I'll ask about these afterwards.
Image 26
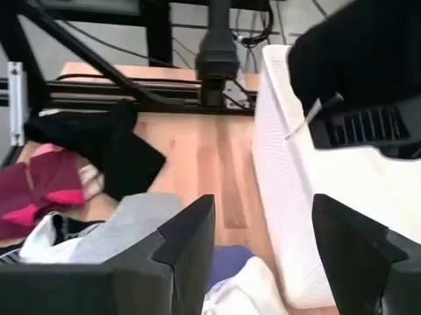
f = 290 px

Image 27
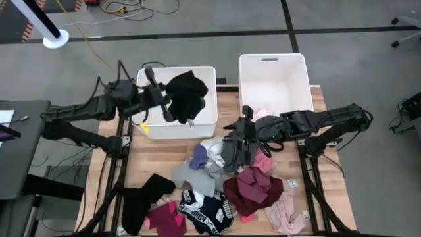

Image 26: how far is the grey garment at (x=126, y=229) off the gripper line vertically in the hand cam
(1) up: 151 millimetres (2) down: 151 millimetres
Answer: 2
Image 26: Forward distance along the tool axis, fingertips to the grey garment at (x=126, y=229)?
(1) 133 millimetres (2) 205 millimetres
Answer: 2
